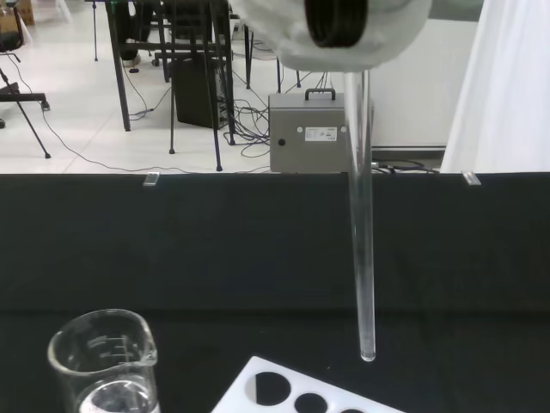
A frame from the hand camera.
[INFO] estimated depth of the spot at <199, 136>: 9.9 feet
[INFO] the spot at <123, 172> distance from the spot at <469, 123>: 5.5 feet
[INFO] spatial distance the spot at <398, 228> to the spot at <199, 136>: 8.0 feet
[INFO] depth reading for the spot at <398, 228>: 2.3 feet
[INFO] the spot at <382, 237>–the spot at <225, 155> distance: 7.2 feet
[INFO] depth to the spot at <225, 155>: 9.2 feet
